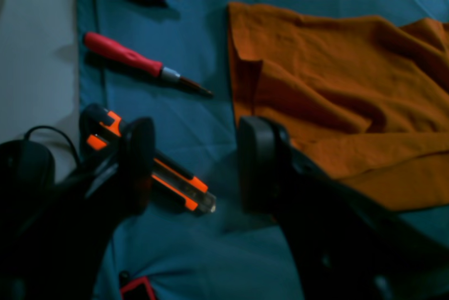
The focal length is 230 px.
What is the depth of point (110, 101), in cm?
23.8
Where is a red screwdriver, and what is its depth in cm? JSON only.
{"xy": [99, 44], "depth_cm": 22.6}
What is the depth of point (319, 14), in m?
0.27
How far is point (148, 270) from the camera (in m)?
0.22
